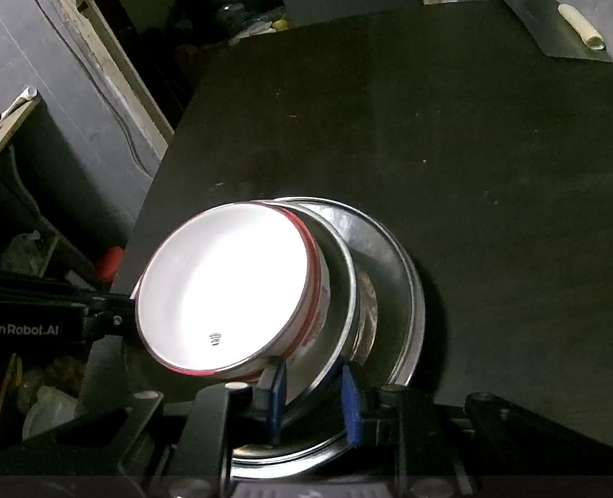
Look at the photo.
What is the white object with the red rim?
A bowl

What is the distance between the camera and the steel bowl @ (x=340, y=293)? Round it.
~6 inches.

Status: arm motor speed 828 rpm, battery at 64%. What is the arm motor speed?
828 rpm

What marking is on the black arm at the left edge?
It has pale lettering that ends in "Robot.AI".

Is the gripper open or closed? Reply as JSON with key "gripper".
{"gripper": "open"}

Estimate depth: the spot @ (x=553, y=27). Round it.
~14 inches.

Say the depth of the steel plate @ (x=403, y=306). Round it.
~7 inches.

